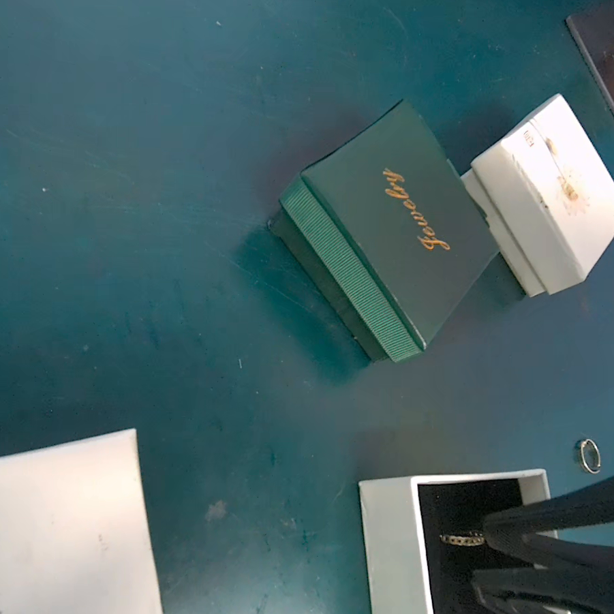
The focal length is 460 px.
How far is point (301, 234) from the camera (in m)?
0.196
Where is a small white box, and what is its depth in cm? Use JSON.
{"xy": [540, 183], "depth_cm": 24.9}
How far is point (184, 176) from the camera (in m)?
0.191
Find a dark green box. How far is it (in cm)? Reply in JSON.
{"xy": [381, 226], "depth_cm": 18.8}
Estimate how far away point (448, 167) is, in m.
0.218
